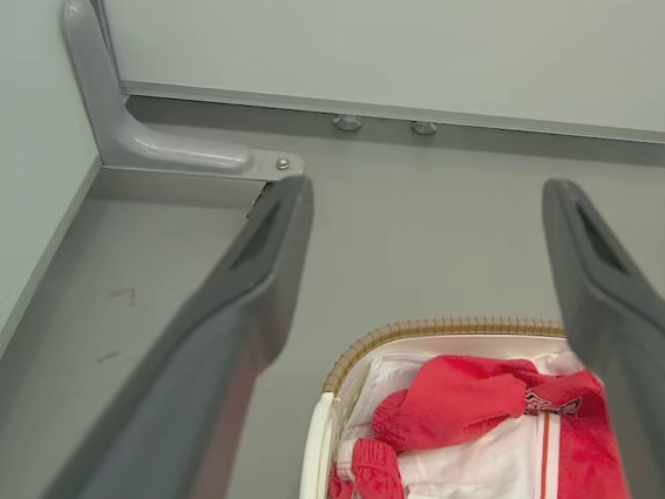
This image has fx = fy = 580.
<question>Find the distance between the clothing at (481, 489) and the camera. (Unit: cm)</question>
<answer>39.6 centimetres.</answer>
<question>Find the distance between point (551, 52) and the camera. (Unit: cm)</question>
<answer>64.2 centimetres.</answer>
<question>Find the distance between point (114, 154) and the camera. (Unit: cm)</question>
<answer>61.7 centimetres.</answer>
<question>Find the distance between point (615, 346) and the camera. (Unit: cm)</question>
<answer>7.6 centimetres.</answer>
